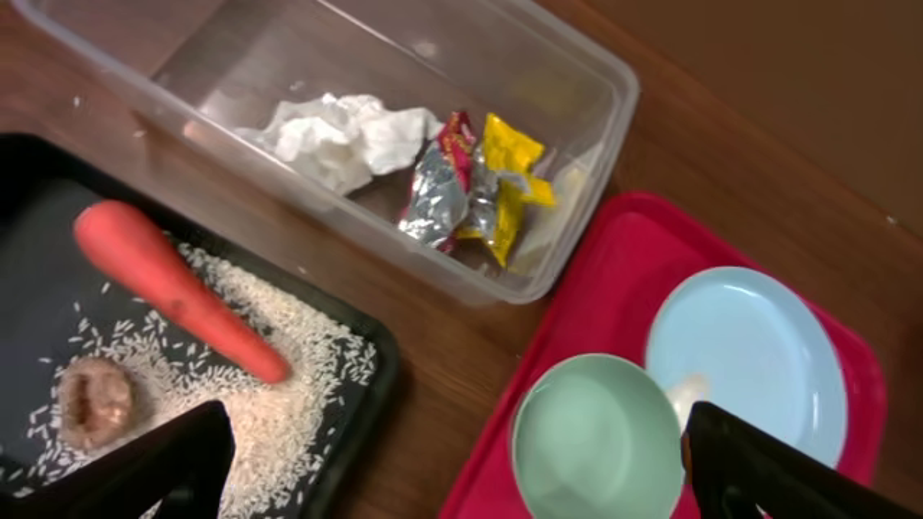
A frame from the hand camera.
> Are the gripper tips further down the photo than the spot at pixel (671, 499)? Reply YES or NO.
NO.
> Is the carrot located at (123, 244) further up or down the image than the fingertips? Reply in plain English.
In the image, the carrot located at (123, 244) appears further up.
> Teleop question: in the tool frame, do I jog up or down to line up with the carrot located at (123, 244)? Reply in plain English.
Move the gripper down.
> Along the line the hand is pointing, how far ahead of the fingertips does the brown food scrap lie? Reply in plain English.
About 12.7 centimeters, forward only.
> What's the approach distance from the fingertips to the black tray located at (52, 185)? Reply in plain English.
21.8 centimeters more.
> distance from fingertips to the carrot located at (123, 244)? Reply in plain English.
The carrot is 26.3 centimeters away.
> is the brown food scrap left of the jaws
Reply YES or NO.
YES
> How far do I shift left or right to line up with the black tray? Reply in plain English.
Maybe 26.4 centimeters to the left.
